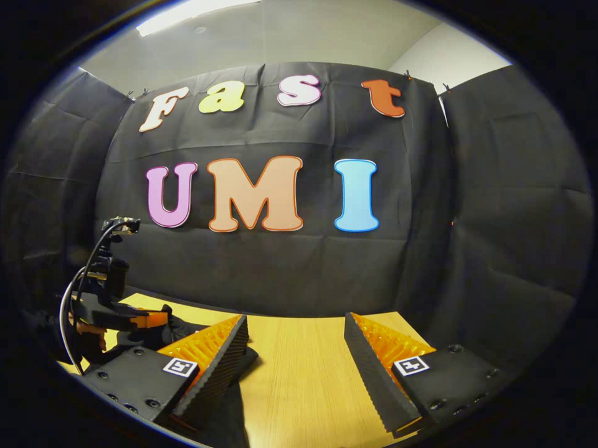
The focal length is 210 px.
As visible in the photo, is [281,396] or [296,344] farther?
[296,344]

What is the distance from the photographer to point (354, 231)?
71.4cm

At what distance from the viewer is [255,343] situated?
482 mm

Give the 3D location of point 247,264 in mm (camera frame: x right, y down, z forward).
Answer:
(-187, 165, 718)

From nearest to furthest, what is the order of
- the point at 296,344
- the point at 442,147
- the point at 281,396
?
the point at 281,396, the point at 296,344, the point at 442,147

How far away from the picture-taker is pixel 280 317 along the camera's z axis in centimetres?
71.1

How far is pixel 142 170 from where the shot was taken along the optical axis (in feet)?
2.334

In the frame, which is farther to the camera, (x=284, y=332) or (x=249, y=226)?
(x=249, y=226)

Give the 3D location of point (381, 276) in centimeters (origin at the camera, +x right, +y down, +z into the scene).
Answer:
(31.6, 21.8, 71.1)

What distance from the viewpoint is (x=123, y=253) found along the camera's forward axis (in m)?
0.714

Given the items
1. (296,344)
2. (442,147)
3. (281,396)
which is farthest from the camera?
(442,147)

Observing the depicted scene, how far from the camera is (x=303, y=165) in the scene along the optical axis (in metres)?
0.719

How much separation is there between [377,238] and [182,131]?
95.8 cm

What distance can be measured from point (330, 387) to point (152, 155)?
1.139 meters

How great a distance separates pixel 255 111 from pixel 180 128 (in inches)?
13.56

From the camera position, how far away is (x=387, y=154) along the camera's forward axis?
2.342ft

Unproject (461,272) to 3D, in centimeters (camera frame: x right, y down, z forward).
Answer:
(68.5, 20.5, 63.9)

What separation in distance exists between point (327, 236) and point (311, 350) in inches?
16.84

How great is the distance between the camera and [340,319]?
65.4 centimetres

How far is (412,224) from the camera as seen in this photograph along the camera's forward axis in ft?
2.337

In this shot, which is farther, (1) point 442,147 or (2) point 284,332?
(1) point 442,147

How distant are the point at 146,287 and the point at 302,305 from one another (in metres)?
0.737

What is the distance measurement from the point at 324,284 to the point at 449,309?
23.49 inches
